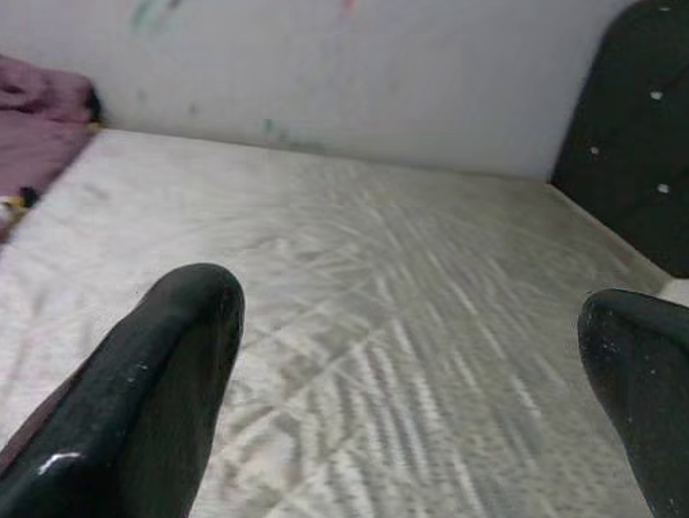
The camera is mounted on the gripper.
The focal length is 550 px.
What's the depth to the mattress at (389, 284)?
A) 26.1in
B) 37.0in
B

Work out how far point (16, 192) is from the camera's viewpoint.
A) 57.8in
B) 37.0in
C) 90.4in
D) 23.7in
B

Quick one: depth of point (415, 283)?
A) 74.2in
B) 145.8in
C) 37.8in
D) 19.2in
C

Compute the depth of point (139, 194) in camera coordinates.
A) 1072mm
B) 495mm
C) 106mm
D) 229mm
A

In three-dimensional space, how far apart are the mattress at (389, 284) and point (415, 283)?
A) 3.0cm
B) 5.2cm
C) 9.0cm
B

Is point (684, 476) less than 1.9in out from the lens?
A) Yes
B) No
B

